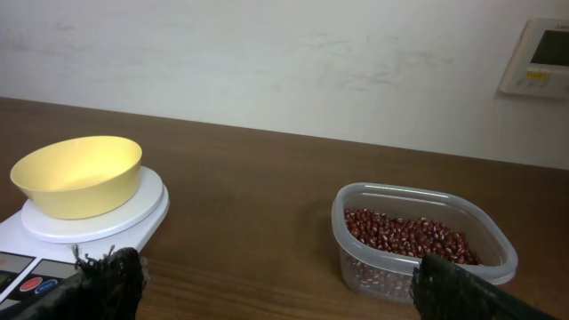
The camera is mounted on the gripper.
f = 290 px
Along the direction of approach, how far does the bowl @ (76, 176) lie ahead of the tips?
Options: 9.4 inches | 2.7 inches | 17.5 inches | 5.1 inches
9.4 inches

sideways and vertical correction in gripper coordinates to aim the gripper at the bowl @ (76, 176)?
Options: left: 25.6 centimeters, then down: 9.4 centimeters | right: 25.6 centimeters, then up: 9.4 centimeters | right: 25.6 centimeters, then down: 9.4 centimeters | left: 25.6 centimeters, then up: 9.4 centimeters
left: 25.6 centimeters, then down: 9.4 centimeters

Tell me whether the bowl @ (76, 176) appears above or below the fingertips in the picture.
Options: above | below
above

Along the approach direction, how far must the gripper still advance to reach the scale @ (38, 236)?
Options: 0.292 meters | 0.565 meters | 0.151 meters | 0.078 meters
0.151 meters

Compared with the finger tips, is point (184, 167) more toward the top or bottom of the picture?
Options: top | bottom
top

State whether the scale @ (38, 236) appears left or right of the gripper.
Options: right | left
left

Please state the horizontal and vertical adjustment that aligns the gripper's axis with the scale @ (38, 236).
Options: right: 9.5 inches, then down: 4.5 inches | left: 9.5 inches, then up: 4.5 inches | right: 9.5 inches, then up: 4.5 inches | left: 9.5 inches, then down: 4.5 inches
left: 9.5 inches, then down: 4.5 inches

